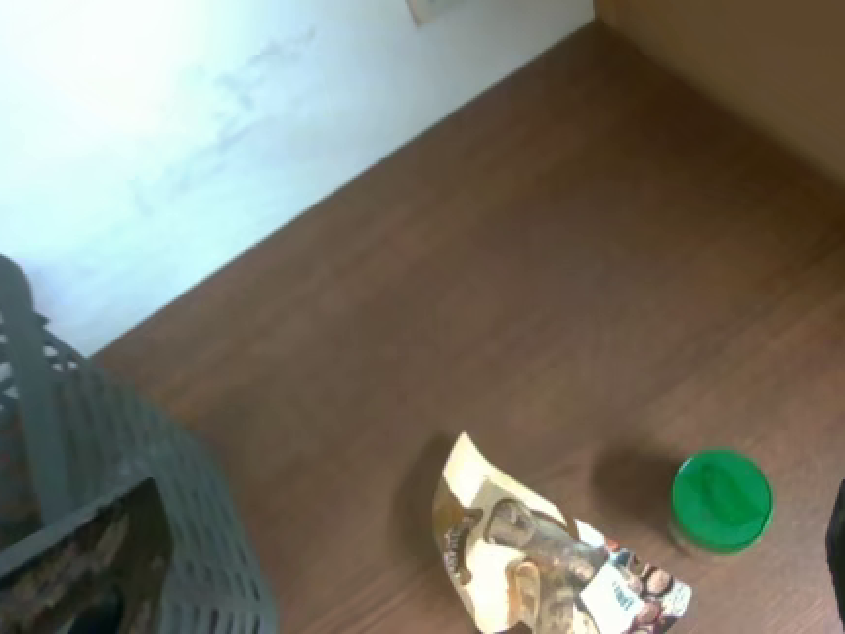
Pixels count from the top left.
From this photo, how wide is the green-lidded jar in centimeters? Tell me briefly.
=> My estimate is 6.5 centimetres.
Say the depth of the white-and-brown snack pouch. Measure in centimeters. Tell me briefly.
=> Close to 46.0 centimetres.
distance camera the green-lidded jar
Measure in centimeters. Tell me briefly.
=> The green-lidded jar sits about 42.8 centimetres away.
